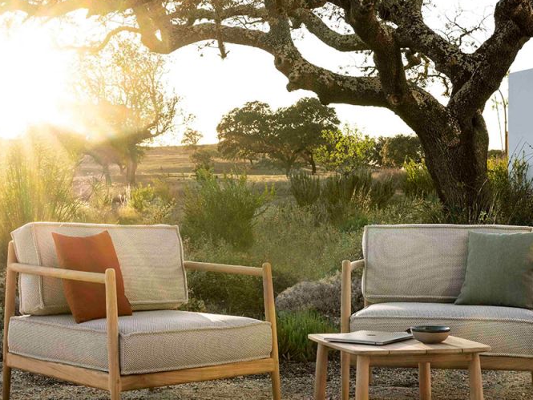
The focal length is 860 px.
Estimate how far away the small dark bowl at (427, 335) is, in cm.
314.8
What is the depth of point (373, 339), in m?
3.207
